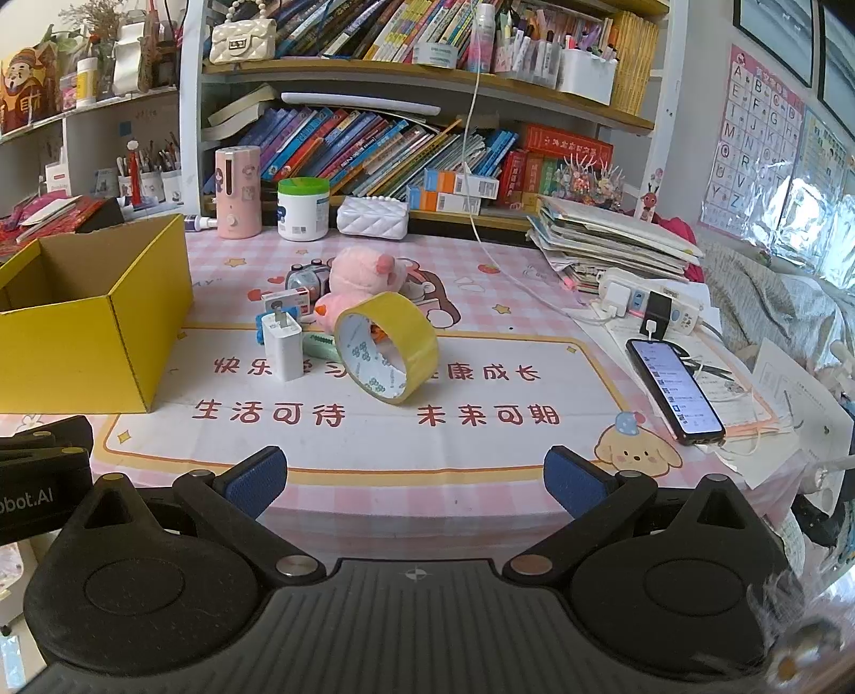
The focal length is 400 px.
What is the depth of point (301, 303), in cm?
44.3
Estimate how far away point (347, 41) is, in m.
0.590
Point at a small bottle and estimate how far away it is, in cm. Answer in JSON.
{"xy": [485, 15], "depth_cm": 53.7}
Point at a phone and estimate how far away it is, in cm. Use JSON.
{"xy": [693, 420], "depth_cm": 34.2}
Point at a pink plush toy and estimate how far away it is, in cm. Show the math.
Pixel: (360, 273)
Endpoints: (315, 305), (392, 256)
Size in the image = √((392 - 315)² + (305 - 256)²) = 91 px
Actual size ≈ 10.0 cm
Distance = focal length × actual size / size in the image = 400 × 10.0 / 91 = 44.0 cm
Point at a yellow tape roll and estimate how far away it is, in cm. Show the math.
Pixel: (396, 314)
Endpoints: (353, 307), (421, 383)
Size in the image = √((421 - 353)² + (383 - 307)²) = 102 px
Actual size ≈ 8.4 cm
Distance = focal length × actual size / size in the image = 400 × 8.4 / 102 = 32.9 cm
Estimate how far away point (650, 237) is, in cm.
55.7
